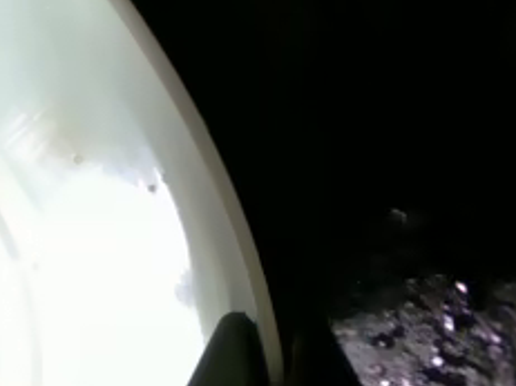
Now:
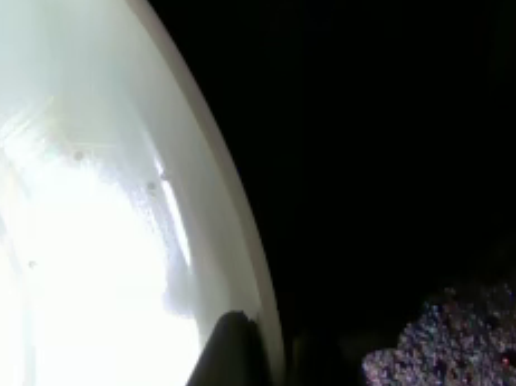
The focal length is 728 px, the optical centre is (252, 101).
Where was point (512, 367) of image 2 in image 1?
[385, 349]
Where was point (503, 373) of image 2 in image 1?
[377, 355]
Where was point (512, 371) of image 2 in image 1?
[385, 353]
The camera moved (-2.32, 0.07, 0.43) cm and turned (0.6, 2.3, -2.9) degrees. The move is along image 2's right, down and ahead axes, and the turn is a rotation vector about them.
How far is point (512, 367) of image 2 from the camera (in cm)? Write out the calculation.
Same point in image 1: (385, 349)
Lens distortion: small
With the camera's turn undone = (385, 349) rotated by (-0.6, -2.3, 2.9) degrees = (343, 362)
Disparity in x = 343 - 512 = -169 px
Pixels from centre = 343 - 252 = 91 px
Depth = (focal length × move right - pixels from centre × move ahead) / disparity = (728 × (-2.32) - 91 × 0.43) / (-169) = (-1688.96 - 39.13) / (-169) = -1728.09 / (-169) = 10.2 cm
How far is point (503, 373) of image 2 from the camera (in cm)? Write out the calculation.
Same point in image 1: (377, 355)
Lens distortion: small
With the camera's turn undone = (377, 355) rotated by (-0.6, -2.3, 2.9) degrees = (334, 367)
Disparity in x = 334 - 503 = -169 px
Pixels from centre = 334 - 252 = 82 px
Depth = (focal length × move right - pixels from centre × move ahead) / disparity = (728 × (-2.32) - 82 × 0.43) / (-169) = (-1688.96 - 35.26) / (-169) = -1724.22 / (-169) = 10.2 cm
